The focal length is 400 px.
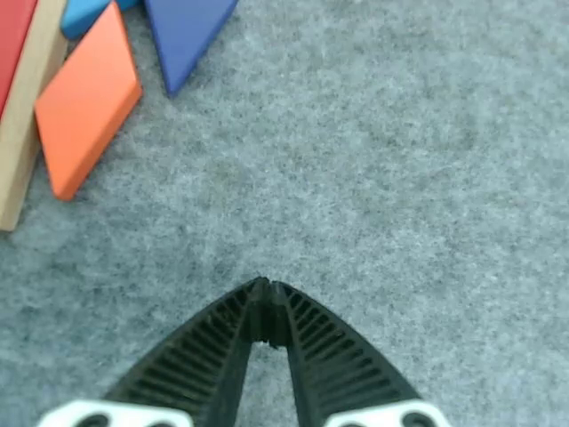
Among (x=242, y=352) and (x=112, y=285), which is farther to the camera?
(x=112, y=285)

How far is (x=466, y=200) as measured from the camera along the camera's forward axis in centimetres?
14.9

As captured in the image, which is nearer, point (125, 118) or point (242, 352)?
point (242, 352)

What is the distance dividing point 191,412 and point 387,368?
0.042 meters

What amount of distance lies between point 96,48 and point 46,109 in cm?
2.8

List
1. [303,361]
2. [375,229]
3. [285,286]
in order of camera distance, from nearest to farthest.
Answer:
1. [303,361]
2. [285,286]
3. [375,229]

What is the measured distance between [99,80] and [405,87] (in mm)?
112

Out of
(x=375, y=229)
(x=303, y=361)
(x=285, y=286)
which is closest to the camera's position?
(x=303, y=361)

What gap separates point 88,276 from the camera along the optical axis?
5.26 inches

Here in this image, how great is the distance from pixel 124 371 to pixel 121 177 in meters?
0.065

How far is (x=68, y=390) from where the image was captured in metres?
0.126

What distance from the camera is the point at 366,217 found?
0.145 metres

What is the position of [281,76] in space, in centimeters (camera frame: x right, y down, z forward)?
(-0.5, -5.2, 15.3)

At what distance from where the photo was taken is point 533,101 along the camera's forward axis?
159 millimetres

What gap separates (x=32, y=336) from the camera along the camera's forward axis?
0.128 metres

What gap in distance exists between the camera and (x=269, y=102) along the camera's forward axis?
15.0 cm

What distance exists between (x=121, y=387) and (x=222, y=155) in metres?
0.086

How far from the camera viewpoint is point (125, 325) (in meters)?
0.131

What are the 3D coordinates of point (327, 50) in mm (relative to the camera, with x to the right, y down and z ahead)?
(13, -64, 157)

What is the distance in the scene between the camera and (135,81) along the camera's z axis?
141mm

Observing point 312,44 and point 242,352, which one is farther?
point 312,44

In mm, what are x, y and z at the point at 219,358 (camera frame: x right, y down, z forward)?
(-17, 33, 92)

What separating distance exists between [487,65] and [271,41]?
0.087m
